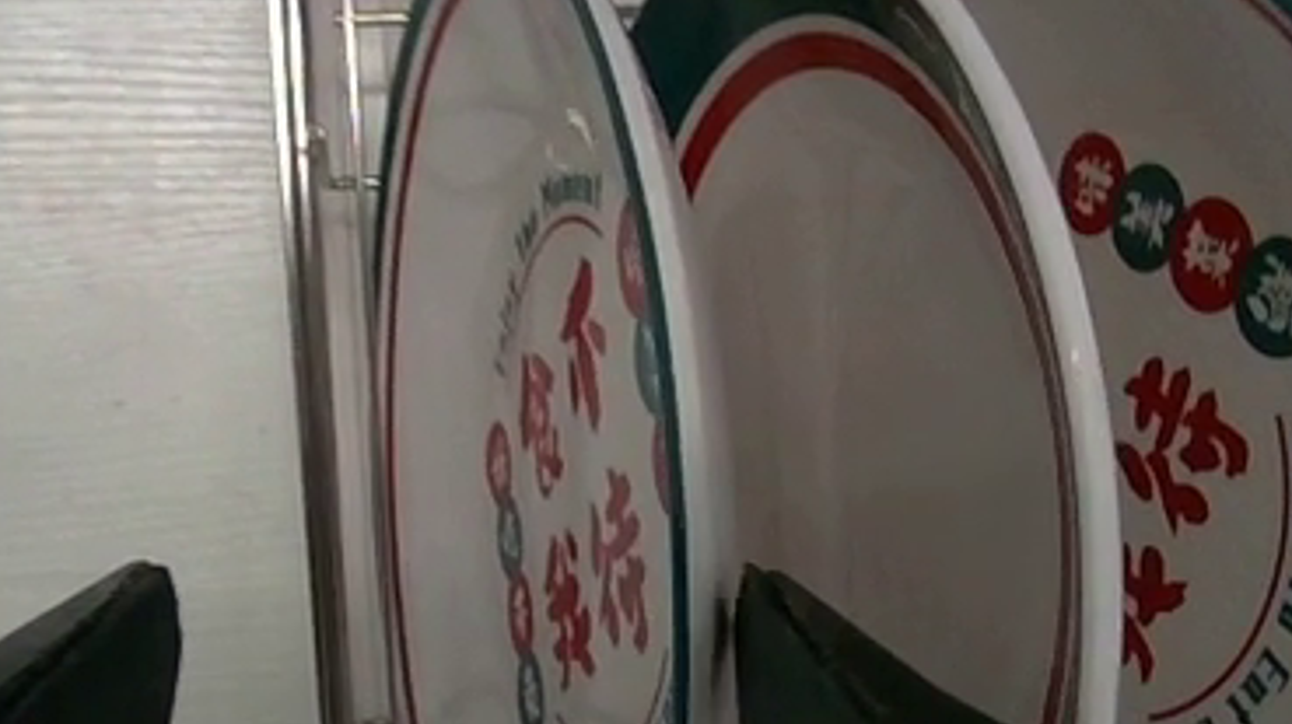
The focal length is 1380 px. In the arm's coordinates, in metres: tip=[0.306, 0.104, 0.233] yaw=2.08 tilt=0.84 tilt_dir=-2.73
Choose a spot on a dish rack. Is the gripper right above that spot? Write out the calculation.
Dish rack: at (309, 463)
Spot straight below the gripper: (394, 467)
Gap right in the image ≈ -0.022 m
Gap up in the image ≈ 0.002 m
Image right, in the arm's axes = (cos(yaw), sin(yaw)) = (cos(2.08), sin(2.08)) = (-0.487, 0.873)
Image up, in the arm's axes = (-sin(yaw), cos(yaw)) = (-0.873, -0.487)
Move = gap right × image right + gap up × image up = -0.022 × (-0.487, 0.873) + 0.002 × (-0.873, -0.487) = (0.009, -0.020) m
Goal = tip + move = (0.306, 0.104) + (0.009, -0.020) = (0.315, 0.084) m
Length of the move = √(0.009² + (-0.020)²) = 0.022 m
Lined up (within 0.02 m)? 0.022 ≥ 0.02, so no
